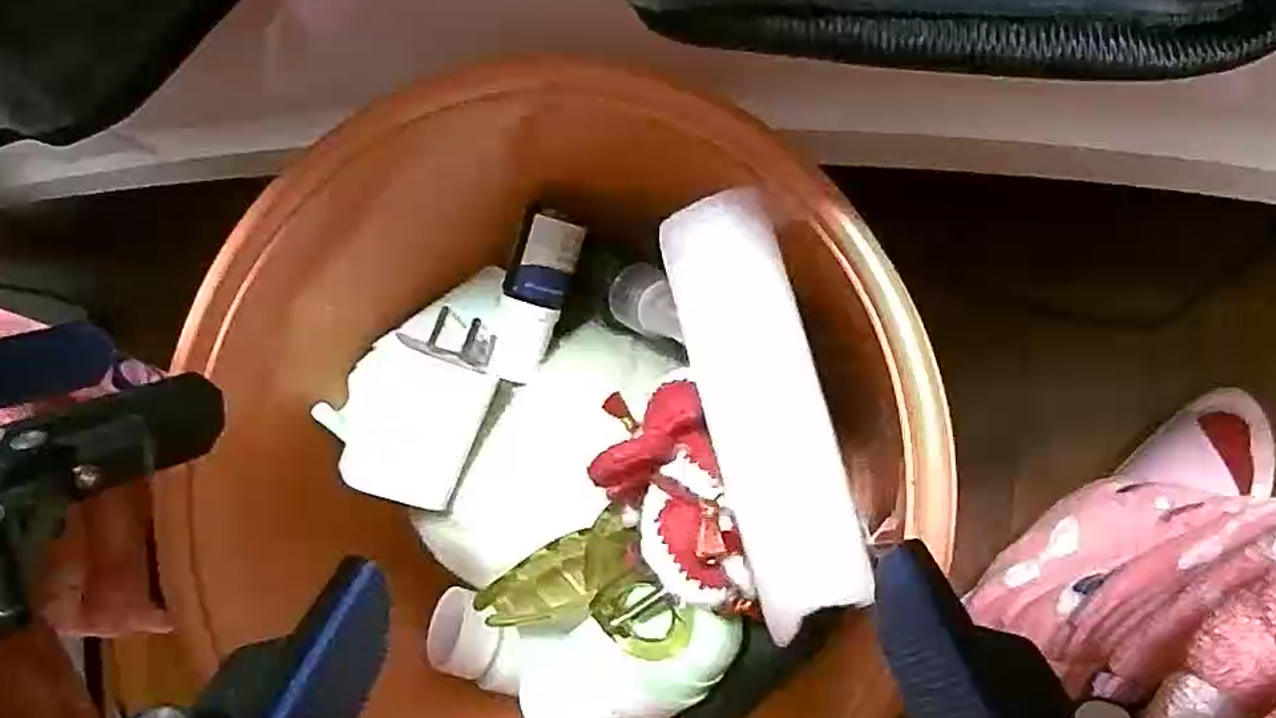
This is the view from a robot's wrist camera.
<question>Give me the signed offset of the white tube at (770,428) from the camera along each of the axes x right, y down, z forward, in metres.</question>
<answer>(0.033, 0.017, 0.197)</answer>
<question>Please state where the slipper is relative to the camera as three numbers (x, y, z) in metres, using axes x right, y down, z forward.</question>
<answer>(0.298, 0.046, 0.343)</answer>
